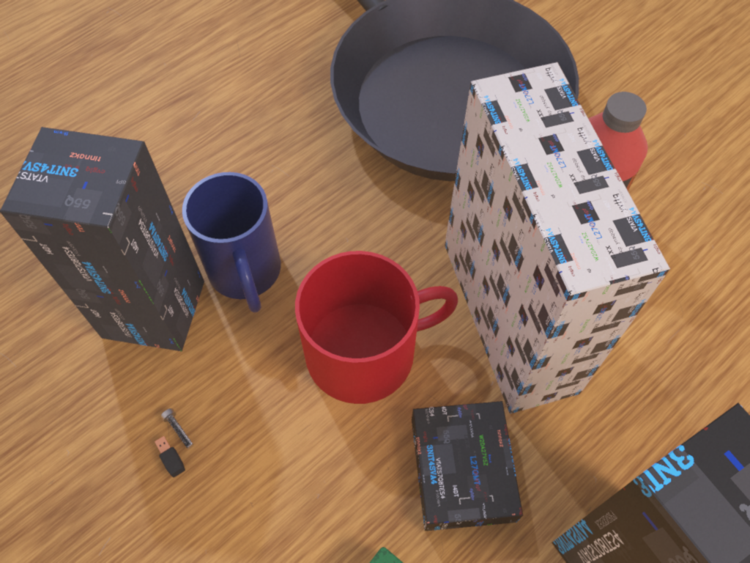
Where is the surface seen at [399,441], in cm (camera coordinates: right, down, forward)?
(2.0, 12.7, 58.5)

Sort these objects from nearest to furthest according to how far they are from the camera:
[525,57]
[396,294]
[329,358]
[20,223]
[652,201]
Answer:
[20,223]
[329,358]
[396,294]
[652,201]
[525,57]

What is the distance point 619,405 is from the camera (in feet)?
1.966

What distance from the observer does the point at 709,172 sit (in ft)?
2.330

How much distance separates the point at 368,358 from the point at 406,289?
7.3 cm

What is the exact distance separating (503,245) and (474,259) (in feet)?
0.261

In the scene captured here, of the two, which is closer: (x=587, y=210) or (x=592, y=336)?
(x=587, y=210)

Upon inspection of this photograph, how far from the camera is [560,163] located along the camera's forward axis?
45.3 centimetres

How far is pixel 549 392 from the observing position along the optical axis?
57.3 centimetres

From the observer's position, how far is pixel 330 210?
0.690m

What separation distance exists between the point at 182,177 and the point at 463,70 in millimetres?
309

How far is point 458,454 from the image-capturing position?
0.551 metres

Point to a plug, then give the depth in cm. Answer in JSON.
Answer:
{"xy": [170, 457], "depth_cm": 56.7}

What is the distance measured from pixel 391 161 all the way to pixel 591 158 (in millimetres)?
272

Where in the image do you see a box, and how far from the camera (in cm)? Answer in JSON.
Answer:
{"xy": [544, 237], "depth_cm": 42.8}

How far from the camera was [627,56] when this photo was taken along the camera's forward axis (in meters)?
0.782

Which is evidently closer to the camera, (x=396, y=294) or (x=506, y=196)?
(x=506, y=196)

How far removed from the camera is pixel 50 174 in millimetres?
469

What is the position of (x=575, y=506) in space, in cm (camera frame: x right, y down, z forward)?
(15.3, 17.1, 56.1)
